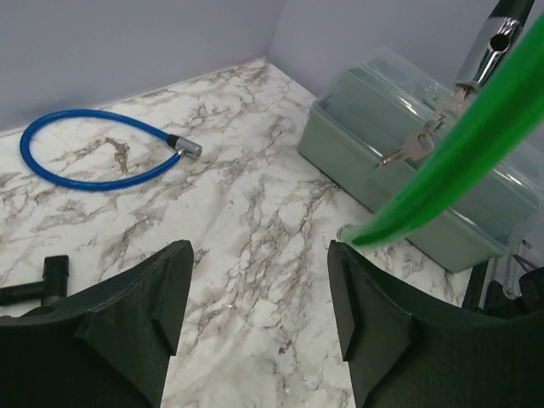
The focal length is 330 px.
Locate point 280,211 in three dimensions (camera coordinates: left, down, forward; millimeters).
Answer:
(-11, 5, 582)

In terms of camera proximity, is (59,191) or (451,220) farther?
(451,220)

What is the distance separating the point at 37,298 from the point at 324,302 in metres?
0.363

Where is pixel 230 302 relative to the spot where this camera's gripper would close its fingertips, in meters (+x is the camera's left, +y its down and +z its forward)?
(0.052, 0.107, 0.298)

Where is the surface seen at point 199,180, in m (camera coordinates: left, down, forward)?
(0.127, -0.046, 0.560)

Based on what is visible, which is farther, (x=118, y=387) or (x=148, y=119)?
(x=148, y=119)

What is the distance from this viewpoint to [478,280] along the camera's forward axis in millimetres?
653

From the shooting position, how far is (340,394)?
16.60 inches

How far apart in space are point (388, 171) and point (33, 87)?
1.859 ft

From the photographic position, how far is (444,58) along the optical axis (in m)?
0.710

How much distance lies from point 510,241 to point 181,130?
1.987ft

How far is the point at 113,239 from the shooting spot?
44.3cm

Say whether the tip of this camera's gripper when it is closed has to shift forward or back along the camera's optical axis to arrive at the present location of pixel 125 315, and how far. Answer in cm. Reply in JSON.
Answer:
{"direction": "back", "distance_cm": 6.6}

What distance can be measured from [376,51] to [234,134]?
326mm

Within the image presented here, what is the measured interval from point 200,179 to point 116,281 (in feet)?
1.567

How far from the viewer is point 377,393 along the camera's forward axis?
8.2 centimetres

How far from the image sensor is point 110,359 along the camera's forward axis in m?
0.075

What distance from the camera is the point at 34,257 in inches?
15.52

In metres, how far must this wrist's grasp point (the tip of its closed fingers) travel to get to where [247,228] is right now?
0.386

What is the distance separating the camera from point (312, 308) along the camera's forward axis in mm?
484

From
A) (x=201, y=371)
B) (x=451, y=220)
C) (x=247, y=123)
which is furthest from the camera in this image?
(x=247, y=123)

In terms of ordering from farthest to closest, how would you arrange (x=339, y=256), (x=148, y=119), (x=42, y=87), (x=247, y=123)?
1. (x=247, y=123)
2. (x=148, y=119)
3. (x=42, y=87)
4. (x=339, y=256)

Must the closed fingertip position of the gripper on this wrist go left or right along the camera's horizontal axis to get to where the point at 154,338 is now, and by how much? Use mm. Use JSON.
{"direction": "left", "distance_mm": 30}

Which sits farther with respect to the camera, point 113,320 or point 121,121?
point 121,121

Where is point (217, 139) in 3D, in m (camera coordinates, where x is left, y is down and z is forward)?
(0.110, -0.131, 0.638)

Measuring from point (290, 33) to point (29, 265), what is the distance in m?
0.792

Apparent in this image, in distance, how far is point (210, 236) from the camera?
1.639 ft
